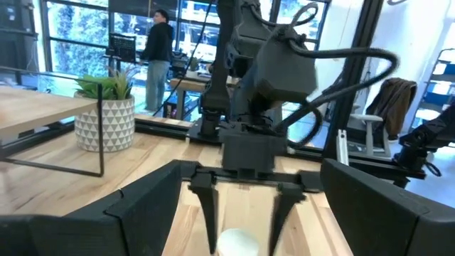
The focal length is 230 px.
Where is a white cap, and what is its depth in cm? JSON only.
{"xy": [237, 244], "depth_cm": 24.5}
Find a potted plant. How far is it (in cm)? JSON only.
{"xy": [117, 84], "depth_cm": 52.9}
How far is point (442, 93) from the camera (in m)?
3.43
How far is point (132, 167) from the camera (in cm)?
49.0
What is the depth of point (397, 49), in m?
3.45
